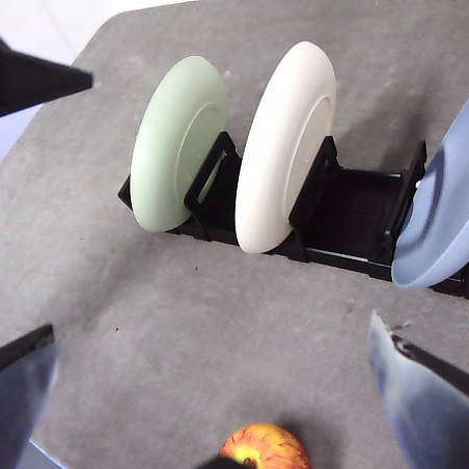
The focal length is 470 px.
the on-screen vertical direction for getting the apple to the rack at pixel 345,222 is up
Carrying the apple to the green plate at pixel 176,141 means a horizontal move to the left in the frame.
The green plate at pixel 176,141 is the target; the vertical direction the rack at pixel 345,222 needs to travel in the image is up.
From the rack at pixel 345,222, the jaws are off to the left as seen in the photo.
